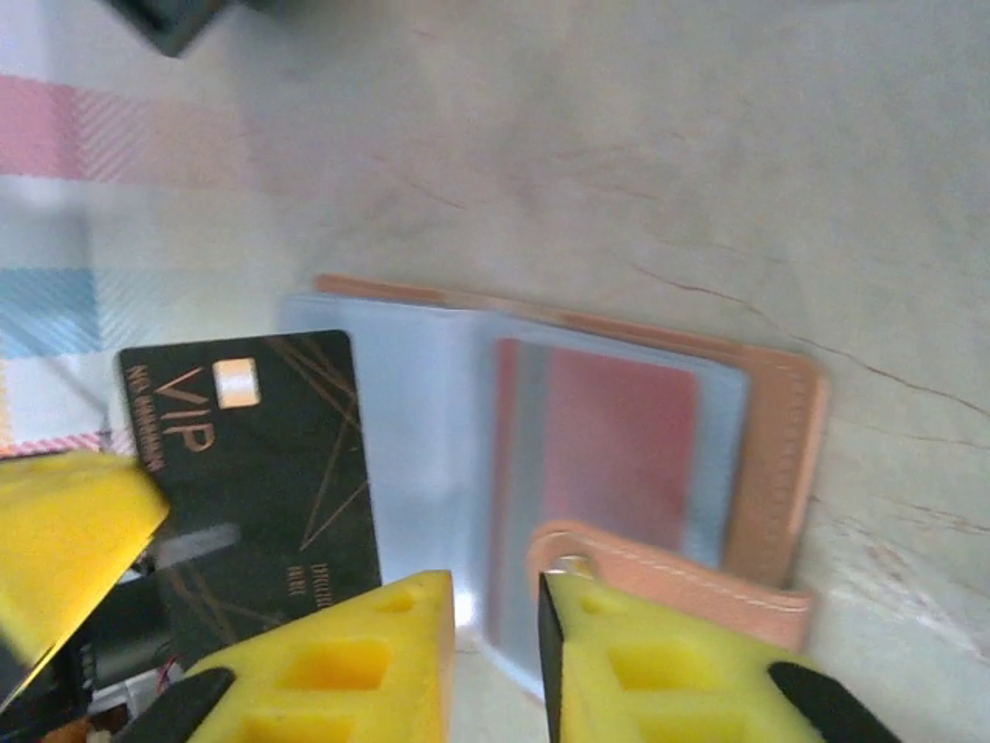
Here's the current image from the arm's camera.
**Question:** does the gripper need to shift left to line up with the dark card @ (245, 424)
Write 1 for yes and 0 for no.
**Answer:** 1

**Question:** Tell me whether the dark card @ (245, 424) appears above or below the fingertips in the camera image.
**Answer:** above

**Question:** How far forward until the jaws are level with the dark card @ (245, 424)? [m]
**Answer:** 0.054 m

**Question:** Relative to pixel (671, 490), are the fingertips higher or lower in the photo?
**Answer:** lower

